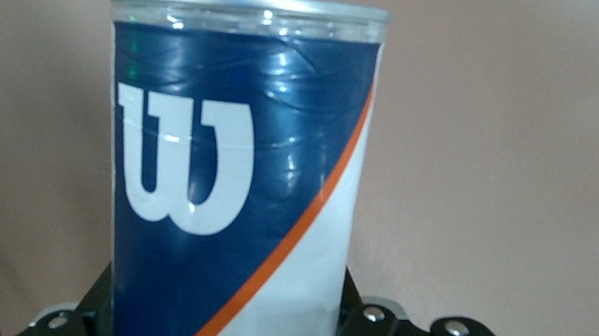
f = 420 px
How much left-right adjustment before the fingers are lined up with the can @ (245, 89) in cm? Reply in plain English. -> Maybe 0.8 centimetres right.
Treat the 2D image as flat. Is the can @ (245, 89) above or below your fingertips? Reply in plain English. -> In the 2D image, the can @ (245, 89) is above the fingertips.
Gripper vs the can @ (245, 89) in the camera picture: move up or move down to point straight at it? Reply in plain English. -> Up, as the camera sees it.
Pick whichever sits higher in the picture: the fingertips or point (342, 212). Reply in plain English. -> Point (342, 212) is higher in the picture.
